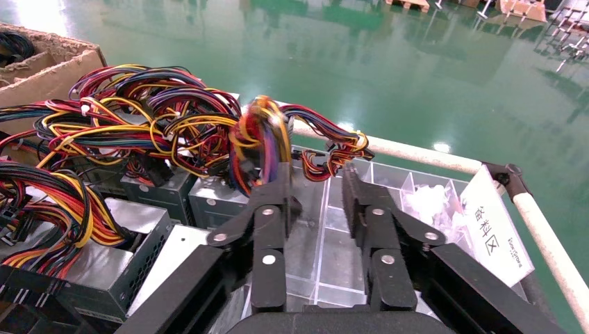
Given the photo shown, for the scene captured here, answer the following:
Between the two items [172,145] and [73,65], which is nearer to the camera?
[172,145]

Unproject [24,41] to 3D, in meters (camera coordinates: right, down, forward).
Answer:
(-0.419, -0.198, 0.462)

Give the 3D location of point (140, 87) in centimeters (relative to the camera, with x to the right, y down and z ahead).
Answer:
(-20.0, -10.6, 38.6)

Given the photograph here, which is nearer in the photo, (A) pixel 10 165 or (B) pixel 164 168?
(A) pixel 10 165

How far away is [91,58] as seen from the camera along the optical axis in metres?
0.442

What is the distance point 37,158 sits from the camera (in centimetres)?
33.9

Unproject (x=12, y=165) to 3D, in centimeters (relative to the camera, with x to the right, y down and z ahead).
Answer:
(-18.7, -0.3, 19.7)

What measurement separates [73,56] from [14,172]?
35.8cm

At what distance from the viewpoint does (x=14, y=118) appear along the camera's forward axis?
296 millimetres

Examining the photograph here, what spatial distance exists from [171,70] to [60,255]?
25.7 cm

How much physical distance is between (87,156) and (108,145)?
2.7 centimetres

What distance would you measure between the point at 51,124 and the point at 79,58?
0.246 m

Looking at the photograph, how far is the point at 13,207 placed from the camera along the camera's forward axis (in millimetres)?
212

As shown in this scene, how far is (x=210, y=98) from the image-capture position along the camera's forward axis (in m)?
0.293

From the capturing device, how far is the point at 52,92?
1.273ft

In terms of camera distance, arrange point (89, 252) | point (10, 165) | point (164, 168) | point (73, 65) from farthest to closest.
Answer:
1. point (73, 65)
2. point (164, 168)
3. point (89, 252)
4. point (10, 165)

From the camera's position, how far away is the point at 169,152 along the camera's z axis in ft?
0.971

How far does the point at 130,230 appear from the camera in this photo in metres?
0.275

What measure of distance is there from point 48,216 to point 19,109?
0.436 feet

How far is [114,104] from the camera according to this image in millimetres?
385

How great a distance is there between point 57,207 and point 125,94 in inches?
7.81

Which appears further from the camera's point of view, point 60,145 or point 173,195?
point 173,195

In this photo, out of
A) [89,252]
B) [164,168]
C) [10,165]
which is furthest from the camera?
[164,168]
